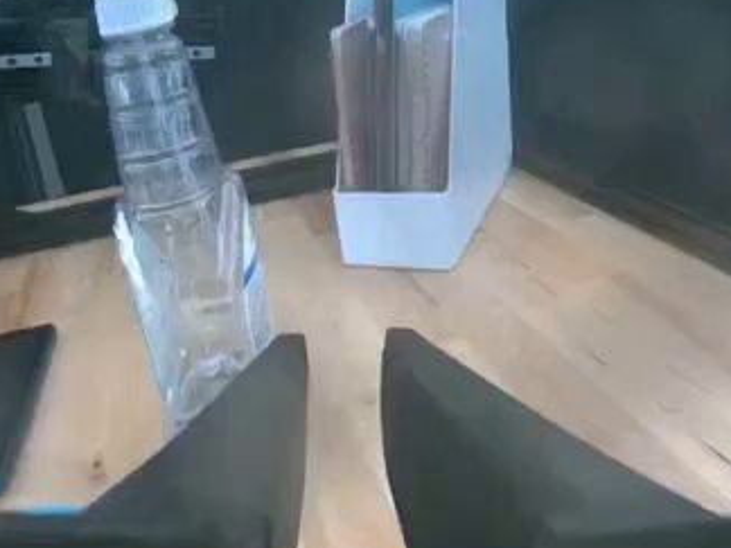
(1) Tell me if pixel x=696, y=377 is beyond 8 inches from the camera.
Solution: Yes.
(2) distance camera pixel x=580, y=452
Use inches. No need to be exact.
Solution: 3
(3) Pixel x=289, y=1 or pixel x=465, y=7, which one's closer?
Solution: pixel x=465, y=7
(4) Is the distance from the camera to pixel x=39, y=510 greater than the distance to pixel x=192, y=244?
Solution: Yes.
(5) Along the viewing direction, how far away is pixel x=700, y=89 (inches)? No need to be exact.
Solution: 21
(6) Estimate the real-world distance between pixel x=289, y=1 and pixel x=700, y=89. Use inches. No need to be exact.
Solution: 17
